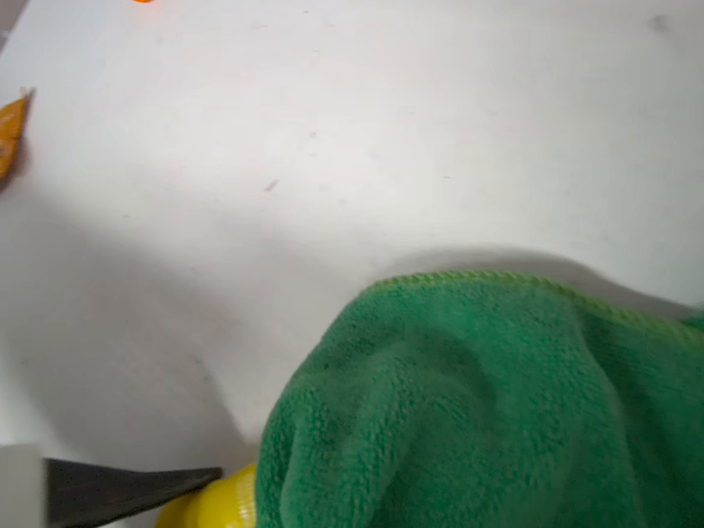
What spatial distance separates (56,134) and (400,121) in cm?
28.5

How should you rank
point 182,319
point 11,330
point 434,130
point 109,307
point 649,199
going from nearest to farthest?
point 649,199
point 434,130
point 182,319
point 109,307
point 11,330

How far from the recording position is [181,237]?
0.211 meters

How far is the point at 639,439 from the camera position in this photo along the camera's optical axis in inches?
4.29

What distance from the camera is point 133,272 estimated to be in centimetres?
21.9

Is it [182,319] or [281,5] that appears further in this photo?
[281,5]

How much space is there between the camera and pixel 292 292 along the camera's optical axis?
0.177 m

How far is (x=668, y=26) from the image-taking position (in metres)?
0.151

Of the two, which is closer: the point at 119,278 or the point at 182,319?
the point at 182,319

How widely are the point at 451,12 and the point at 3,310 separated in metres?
0.334

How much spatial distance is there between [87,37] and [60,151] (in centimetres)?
10.2

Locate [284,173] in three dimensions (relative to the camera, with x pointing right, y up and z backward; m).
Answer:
(-0.033, 0.041, -0.194)

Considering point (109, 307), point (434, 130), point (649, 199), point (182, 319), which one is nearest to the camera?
point (649, 199)

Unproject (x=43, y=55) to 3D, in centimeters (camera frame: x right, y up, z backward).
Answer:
(-28.8, 18.2, -34.0)

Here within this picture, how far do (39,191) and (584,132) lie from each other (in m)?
0.348

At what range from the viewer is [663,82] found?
0.148 m

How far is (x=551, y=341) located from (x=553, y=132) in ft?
0.269

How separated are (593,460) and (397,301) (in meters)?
0.056

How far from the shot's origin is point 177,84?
0.808 ft

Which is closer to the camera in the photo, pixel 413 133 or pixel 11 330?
pixel 413 133

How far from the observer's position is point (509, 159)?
15.8 centimetres

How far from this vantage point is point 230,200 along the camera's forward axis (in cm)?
20.4

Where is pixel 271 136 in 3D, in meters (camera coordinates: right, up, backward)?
(-0.042, 0.061, -0.204)
